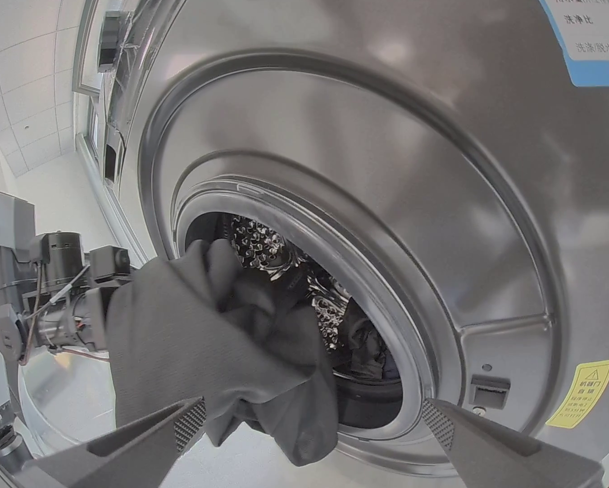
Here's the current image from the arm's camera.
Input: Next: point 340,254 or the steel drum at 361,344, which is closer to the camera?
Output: Point 340,254 is nearer the lens.
